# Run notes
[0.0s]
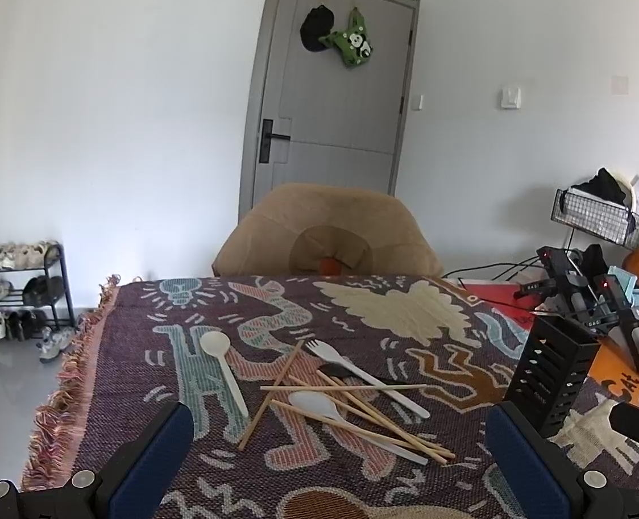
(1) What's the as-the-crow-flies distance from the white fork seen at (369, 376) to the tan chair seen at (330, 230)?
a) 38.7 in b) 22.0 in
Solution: b
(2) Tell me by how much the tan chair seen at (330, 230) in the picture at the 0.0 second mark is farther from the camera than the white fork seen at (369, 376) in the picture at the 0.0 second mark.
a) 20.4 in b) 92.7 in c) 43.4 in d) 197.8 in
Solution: a
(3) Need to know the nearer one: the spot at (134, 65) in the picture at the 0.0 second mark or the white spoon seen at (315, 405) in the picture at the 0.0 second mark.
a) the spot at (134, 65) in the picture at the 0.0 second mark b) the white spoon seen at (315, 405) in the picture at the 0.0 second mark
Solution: b
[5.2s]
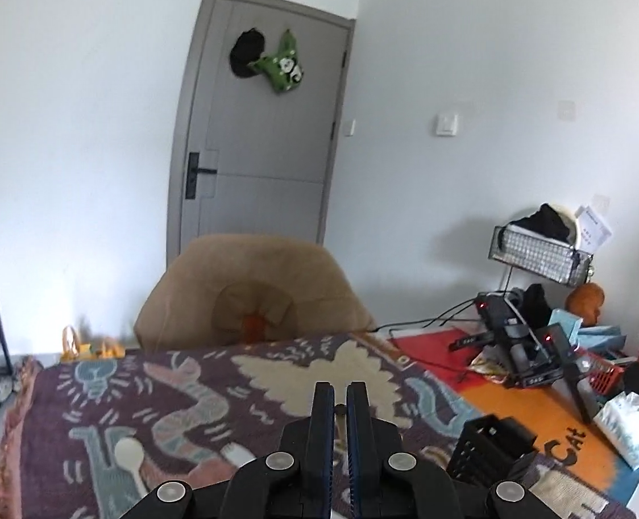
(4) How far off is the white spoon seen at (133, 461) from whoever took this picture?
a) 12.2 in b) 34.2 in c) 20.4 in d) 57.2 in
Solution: a
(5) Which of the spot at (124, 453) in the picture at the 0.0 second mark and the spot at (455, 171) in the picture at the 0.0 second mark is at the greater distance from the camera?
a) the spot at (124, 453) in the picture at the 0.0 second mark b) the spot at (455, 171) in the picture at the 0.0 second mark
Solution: b
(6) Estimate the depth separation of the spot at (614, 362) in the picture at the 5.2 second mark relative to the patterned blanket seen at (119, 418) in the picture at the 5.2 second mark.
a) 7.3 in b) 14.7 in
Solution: a
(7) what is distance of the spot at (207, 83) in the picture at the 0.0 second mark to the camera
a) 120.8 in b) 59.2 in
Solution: b
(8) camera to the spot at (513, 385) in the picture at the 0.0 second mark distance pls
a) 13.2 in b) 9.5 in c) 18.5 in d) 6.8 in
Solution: a
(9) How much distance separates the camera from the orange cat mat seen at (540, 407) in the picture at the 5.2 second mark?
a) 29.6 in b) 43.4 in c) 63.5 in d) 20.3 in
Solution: d
